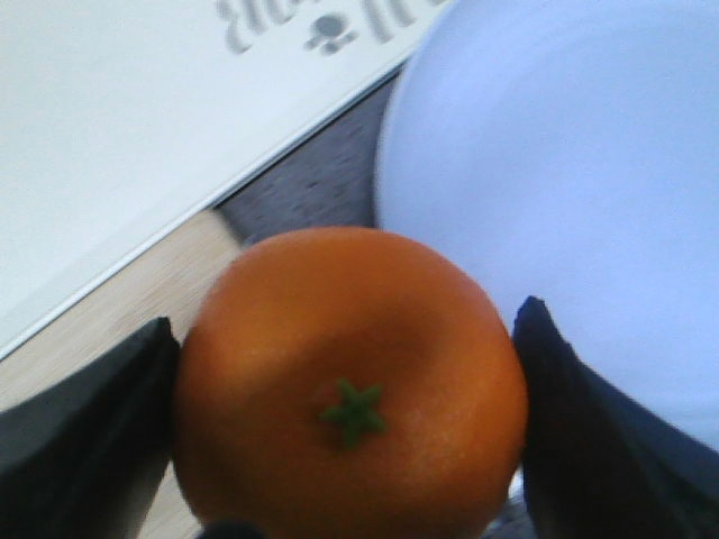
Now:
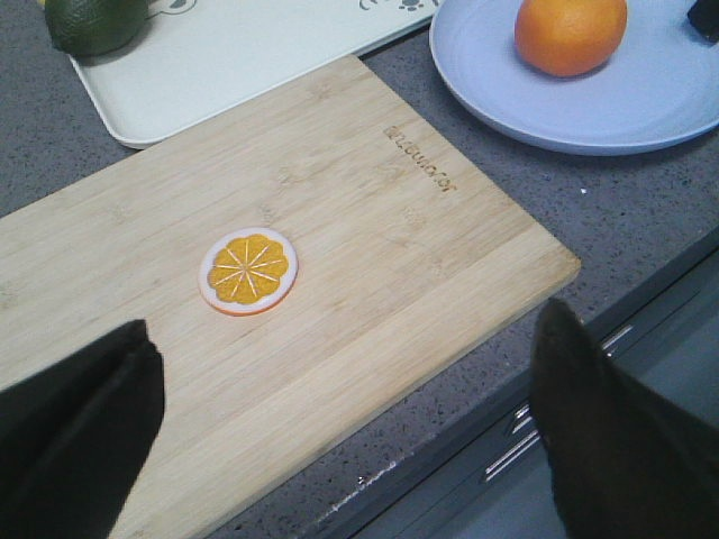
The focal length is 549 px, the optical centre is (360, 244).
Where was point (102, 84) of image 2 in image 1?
out of view
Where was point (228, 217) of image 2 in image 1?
out of view
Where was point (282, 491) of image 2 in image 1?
out of view
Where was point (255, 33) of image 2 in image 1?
[17, 123]
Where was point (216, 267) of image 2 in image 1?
out of view
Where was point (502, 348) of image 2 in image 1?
out of view
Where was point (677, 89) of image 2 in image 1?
out of view
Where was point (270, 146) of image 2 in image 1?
hidden
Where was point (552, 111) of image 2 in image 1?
[605, 341]
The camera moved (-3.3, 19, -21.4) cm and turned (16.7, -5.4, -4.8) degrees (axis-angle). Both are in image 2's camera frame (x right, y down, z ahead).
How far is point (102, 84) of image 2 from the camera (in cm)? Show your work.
Match in image 1: out of view, so can't triangulate
Depth ≈ 45.0 cm
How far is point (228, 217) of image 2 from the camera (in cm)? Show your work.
Match in image 1: out of view, so can't triangulate
Depth ≈ 34.7 cm
